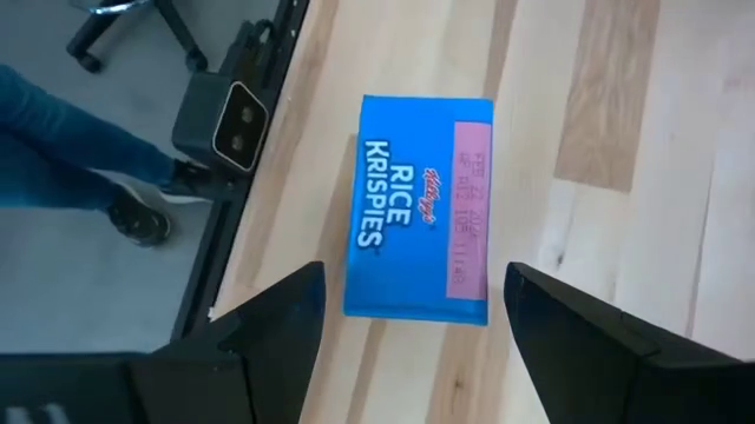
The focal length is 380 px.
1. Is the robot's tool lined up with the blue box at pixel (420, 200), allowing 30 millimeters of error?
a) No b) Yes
b) Yes
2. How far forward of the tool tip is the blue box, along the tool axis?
16 millimeters
